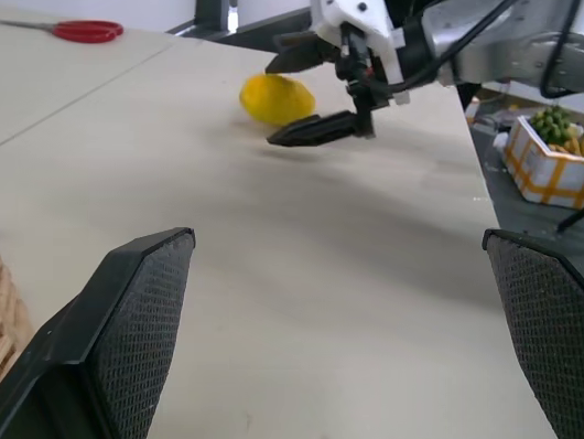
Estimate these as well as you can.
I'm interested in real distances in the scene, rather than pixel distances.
(1) What is the direct line distance between the spot at pixel [69, 374] and the spot at pixel [183, 212]?
Solution: My estimate is 24.0cm.
(2) From the camera's point of view, is the spot at pixel [562, 389] more than 4cm away? Answer yes or no.
Solution: Yes
(3) how much further back is the spot at pixel [346, 65] compared to the spot at pixel [276, 427]
Solution: The gap is 10.0cm.
(4) When you look at this photo, can you tell me which of the two, the spot at pixel [544, 383] or the spot at pixel [260, 428], is positioned farther away from the camera that took it?
Solution: The spot at pixel [260, 428], by depth.
(5) Need depth of the spot at pixel [183, 212] from the camera.
Solution: Roughly 29.3cm from the viewpoint.
(6) Camera distance of the spot at pixel [69, 374]?
Solution: Depth: 5.8cm.
(7) Measure the straight-line distance from the spot at pixel [276, 427] to the spot at pixel [562, 389].
Solution: Straight line: 13.5cm.
